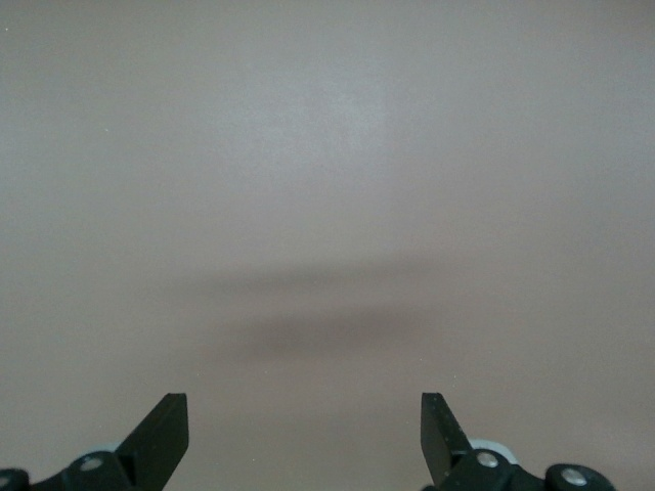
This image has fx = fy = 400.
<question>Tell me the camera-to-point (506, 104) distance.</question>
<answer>54.6 cm</answer>
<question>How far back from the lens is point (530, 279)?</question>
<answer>58.7 cm</answer>
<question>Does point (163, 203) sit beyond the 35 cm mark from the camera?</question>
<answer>Yep</answer>
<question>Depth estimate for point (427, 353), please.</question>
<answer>60.1 cm</answer>
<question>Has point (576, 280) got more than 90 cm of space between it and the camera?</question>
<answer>Nope</answer>
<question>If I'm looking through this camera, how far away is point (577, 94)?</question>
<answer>54.6 cm</answer>
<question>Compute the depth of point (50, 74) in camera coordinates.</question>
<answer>52.3 cm</answer>
